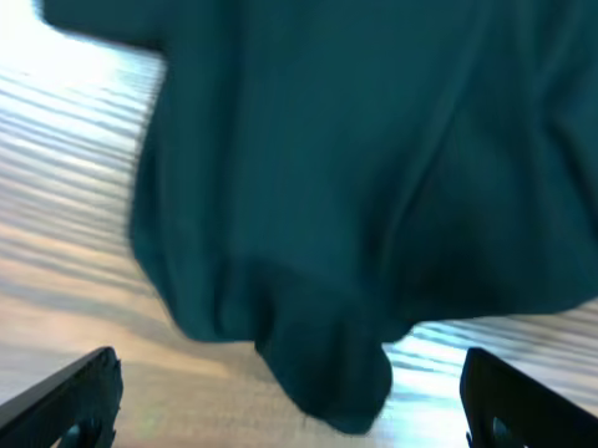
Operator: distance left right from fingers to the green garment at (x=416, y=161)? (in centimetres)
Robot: right: 6.7 cm
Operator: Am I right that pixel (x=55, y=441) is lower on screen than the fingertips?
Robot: yes
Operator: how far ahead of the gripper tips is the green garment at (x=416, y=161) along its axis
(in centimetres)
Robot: 14.4 cm
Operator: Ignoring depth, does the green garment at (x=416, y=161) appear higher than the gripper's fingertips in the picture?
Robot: yes
